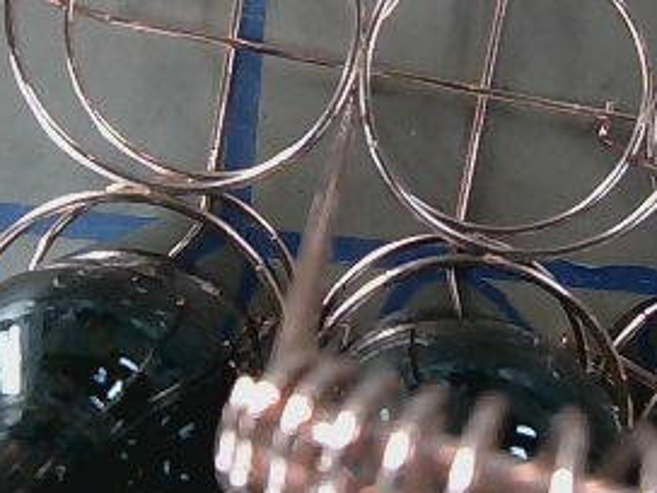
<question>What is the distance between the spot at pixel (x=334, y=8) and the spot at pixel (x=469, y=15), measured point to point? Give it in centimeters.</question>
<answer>4.6 cm.</answer>
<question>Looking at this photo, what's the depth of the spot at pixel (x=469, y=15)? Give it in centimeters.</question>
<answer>37.9 cm.</answer>
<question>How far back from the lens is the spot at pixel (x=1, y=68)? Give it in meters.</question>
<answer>0.389 m.</answer>
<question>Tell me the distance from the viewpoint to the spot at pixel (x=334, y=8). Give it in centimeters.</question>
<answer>38.1 cm.</answer>
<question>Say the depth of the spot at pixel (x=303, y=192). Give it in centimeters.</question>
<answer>38.8 cm.</answer>
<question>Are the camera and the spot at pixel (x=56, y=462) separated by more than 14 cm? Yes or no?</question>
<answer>Yes.</answer>
